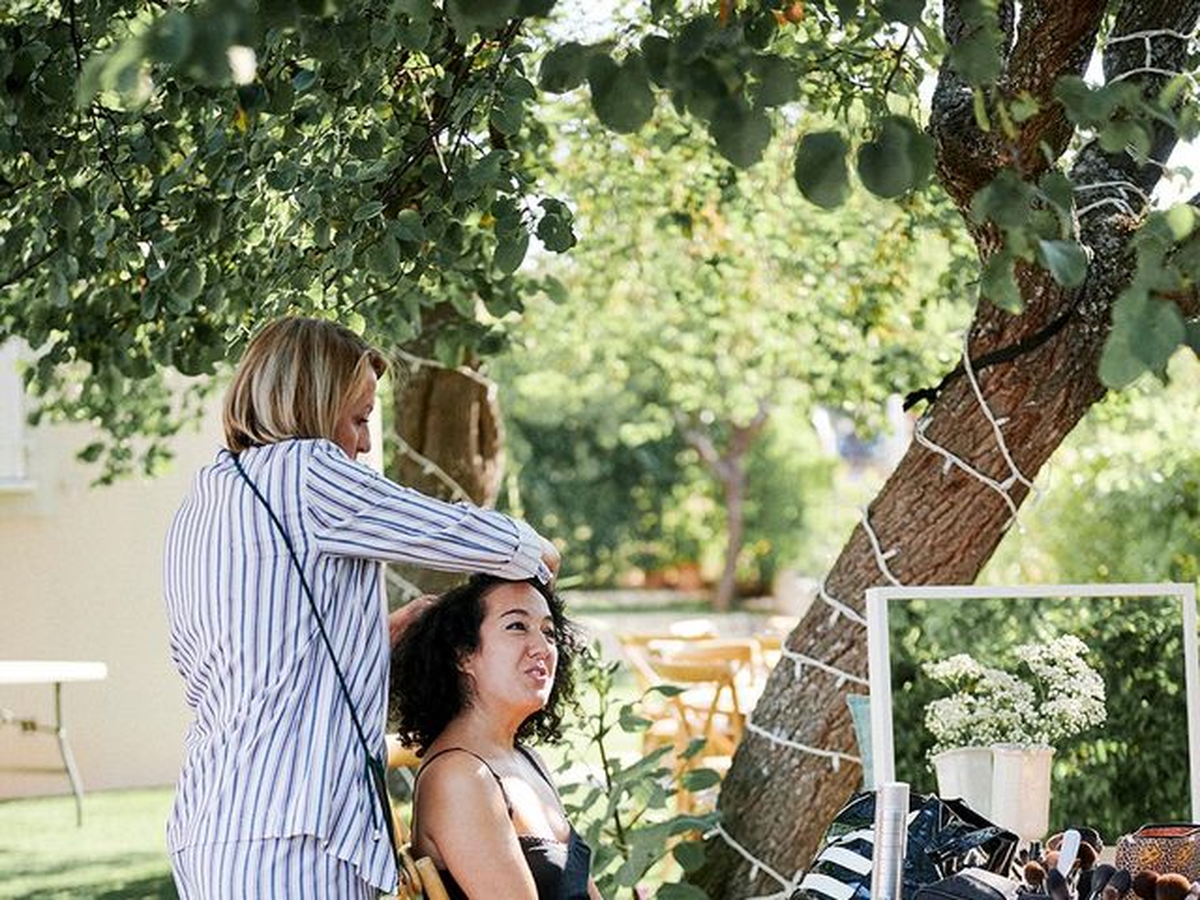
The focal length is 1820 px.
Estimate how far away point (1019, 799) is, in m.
2.988
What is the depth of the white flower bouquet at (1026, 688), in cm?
310.5
